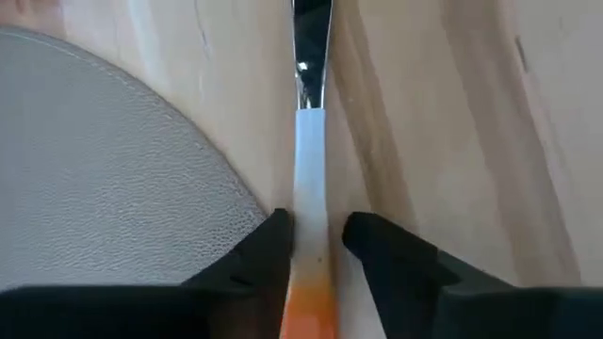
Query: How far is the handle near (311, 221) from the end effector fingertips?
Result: It measures 18 millimeters.
